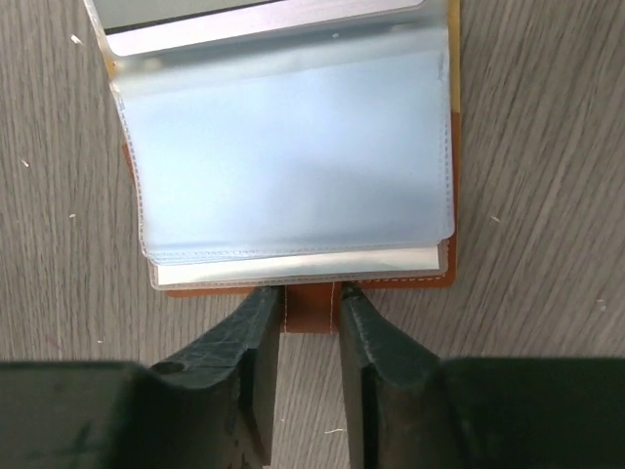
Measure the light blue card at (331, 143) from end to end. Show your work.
Actual size ≈ 9.2 cm
Endpoints: (134, 167), (449, 130)
Apparent size = √((449 - 134)² + (167 - 130)²) = 317 px
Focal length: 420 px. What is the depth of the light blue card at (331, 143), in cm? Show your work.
Depth = focal length · actual size / apparent size = 420 · 9.2 / 317 = 12.2 cm
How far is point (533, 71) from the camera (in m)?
0.116
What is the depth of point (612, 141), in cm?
12.0
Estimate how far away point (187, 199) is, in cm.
12.6
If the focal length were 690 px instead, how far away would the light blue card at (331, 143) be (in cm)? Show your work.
Depth = focal length · actual size / apparent size = 690 · 9.2 / 317 = 20.0 cm
